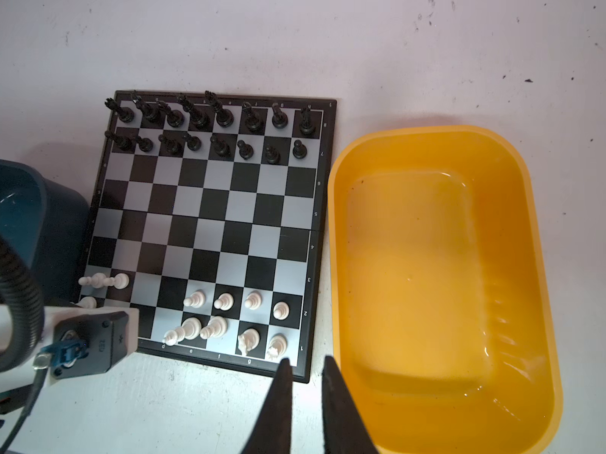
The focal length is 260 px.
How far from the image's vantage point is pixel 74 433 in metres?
0.29

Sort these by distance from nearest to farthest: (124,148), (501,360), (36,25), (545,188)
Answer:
(501,360), (545,188), (124,148), (36,25)

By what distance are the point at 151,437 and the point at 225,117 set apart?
13.36 inches

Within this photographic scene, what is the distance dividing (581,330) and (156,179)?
46.5 cm

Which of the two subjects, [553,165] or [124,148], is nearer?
[553,165]

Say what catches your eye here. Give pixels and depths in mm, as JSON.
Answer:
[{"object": "yellow tray", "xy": [536, 235], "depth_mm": 199}]

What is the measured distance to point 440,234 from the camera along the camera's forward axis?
0.882ft

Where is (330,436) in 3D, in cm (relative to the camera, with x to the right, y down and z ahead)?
(0.7, 4.7, 6.2)

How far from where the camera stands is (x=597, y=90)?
274mm

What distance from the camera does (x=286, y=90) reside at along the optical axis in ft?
1.03

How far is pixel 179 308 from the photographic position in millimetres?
276

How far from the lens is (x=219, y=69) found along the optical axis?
1.084ft

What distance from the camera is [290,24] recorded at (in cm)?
32.8

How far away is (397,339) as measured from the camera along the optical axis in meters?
0.26

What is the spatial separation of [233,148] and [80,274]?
0.22m

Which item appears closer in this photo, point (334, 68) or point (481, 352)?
point (481, 352)

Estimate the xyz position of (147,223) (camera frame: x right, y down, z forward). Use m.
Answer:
(-0.179, -0.004, 0.294)

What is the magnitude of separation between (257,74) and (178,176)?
0.16m
